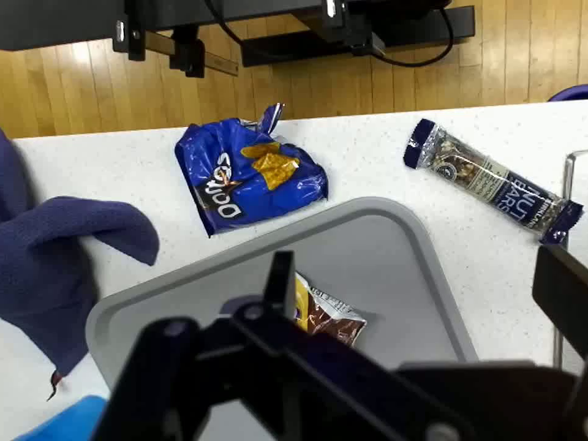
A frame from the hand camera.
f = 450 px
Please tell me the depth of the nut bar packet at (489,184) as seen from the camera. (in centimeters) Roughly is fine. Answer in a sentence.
The distance from the camera to the nut bar packet at (489,184) is 38 cm.
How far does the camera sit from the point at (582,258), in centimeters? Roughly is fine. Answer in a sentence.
The point at (582,258) has a depth from the camera of 39 cm.
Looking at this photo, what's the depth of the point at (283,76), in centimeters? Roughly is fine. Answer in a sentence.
From the lens, the point at (283,76) is about 128 cm away.
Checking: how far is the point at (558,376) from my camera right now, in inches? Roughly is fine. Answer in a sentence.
The point at (558,376) has a depth from the camera of 3 in.
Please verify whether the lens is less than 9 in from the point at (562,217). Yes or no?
no
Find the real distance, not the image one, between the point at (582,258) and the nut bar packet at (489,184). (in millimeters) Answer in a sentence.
The actual distance between the point at (582,258) and the nut bar packet at (489,184) is close to 115 mm.
